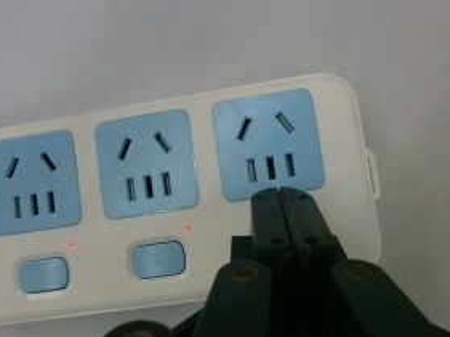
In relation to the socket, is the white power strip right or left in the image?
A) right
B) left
B
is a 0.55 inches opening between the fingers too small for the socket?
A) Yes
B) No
A
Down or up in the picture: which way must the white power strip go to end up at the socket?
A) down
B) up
B
